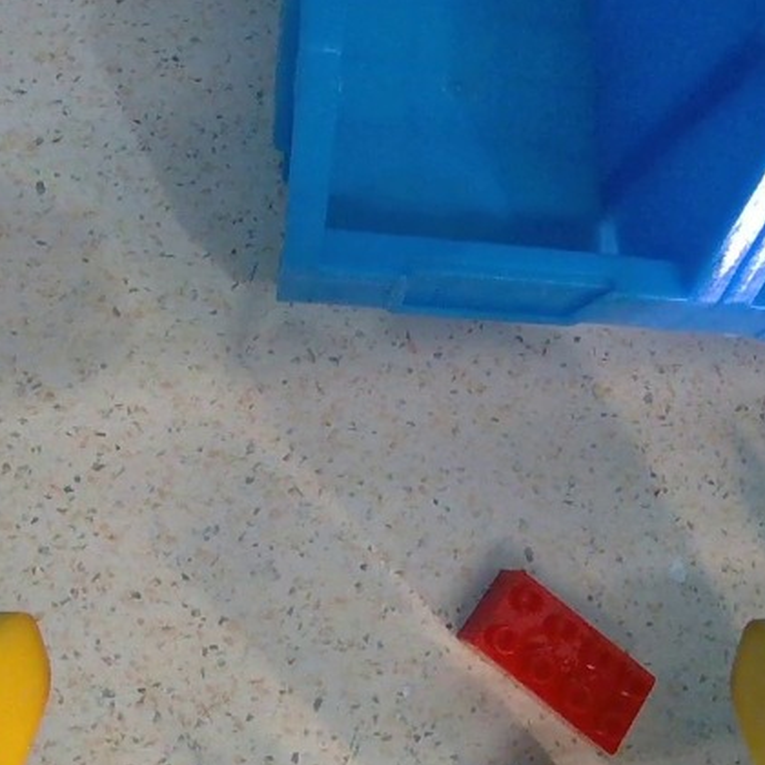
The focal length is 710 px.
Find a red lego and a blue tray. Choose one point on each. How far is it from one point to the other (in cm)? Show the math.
Red lego: at (525, 629), depth: about 24.5 cm
Blue tray: at (520, 141), depth: about 31.0 cm
Offset in the image plane: about 19.3 cm
Depth offset = 31.0 - 24.5 = 6.5 cm
Distance = sqrt(offset in the image plane^2 + depth offset^2) = sqrt(19.3^2 + 6.5^2) = 20.4 cm
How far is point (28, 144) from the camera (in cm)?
27.1
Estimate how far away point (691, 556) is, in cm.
28.5
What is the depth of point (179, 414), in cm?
25.9
